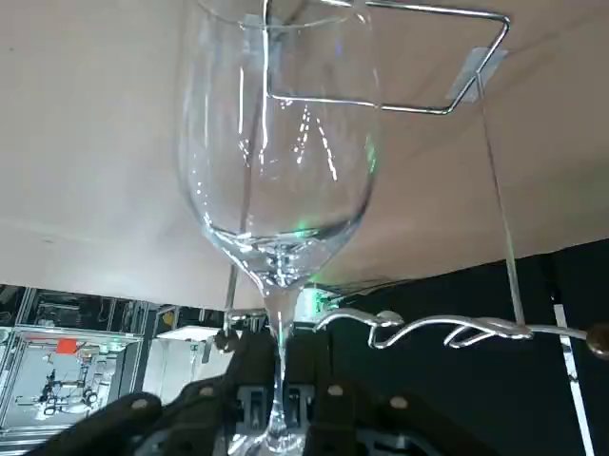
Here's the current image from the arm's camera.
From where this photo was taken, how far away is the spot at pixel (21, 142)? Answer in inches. Around 18.9 in.
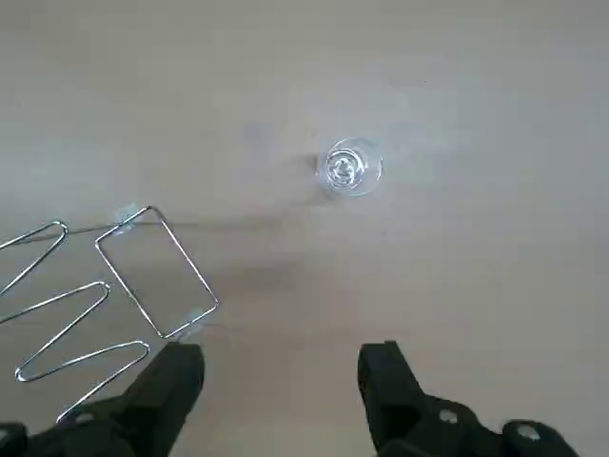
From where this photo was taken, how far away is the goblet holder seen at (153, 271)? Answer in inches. Around 23.8 in.
